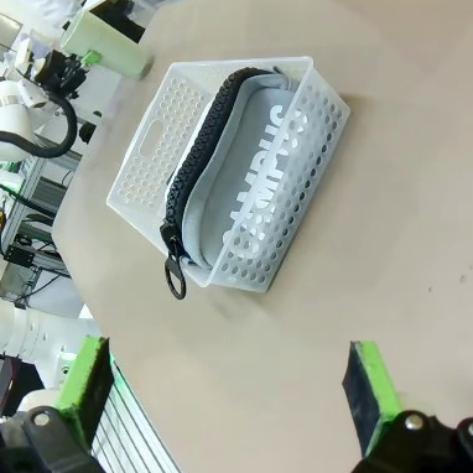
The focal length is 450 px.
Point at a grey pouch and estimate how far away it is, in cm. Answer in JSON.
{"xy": [207, 183], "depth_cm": 39.2}
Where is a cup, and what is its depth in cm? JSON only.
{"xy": [89, 35], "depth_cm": 79.5}
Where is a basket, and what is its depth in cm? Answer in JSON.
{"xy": [301, 139], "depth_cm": 37.4}
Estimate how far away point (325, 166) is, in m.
0.401
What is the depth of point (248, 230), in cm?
37.5
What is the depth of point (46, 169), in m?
2.272
